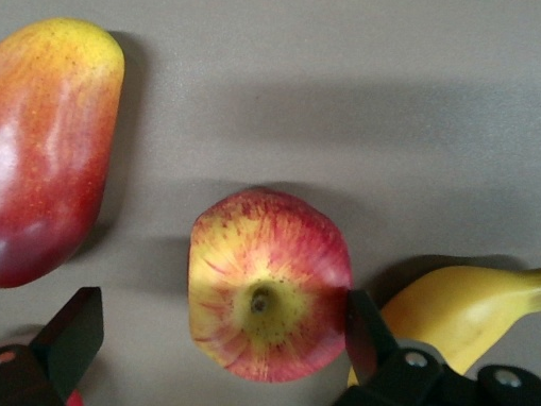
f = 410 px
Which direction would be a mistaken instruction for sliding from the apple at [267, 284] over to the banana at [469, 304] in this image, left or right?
Left.
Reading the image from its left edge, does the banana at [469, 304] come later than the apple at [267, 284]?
Yes.
